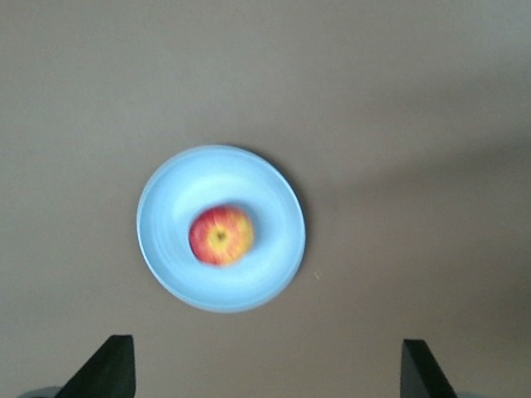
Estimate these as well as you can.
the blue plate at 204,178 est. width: 8 inches
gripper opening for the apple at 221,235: 3 inches
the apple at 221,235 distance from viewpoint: 19 inches
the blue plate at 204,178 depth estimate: 21 inches
